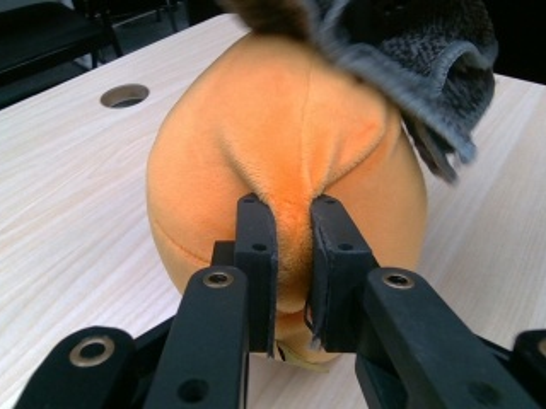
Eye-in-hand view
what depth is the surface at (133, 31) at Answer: 2105 millimeters.
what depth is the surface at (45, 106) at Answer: 360 millimeters.
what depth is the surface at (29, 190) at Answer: 270 millimeters.
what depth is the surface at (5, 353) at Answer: 182 millimeters.
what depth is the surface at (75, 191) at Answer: 269 millimeters.
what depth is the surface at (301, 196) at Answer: 98 millimeters.
